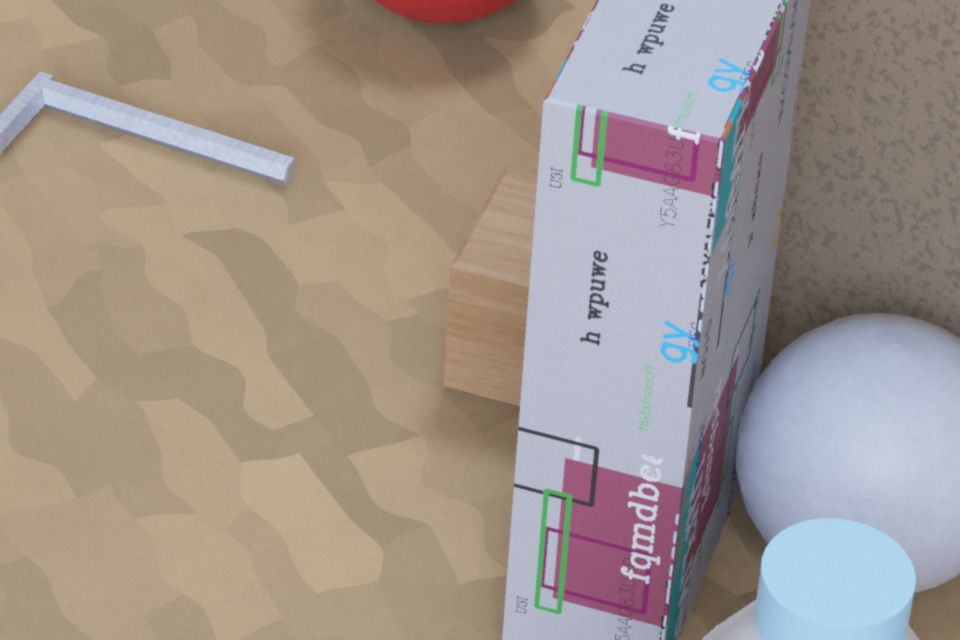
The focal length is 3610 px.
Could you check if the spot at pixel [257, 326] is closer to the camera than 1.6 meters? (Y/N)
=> Y
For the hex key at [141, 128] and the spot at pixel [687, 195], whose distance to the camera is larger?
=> My answer is the hex key at [141, 128].
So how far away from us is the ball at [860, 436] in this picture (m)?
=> Approximately 0.82 meters.
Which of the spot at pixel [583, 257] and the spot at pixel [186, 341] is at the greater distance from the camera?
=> It's the spot at pixel [186, 341].
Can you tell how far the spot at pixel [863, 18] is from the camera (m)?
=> Its depth is about 0.83 meters.
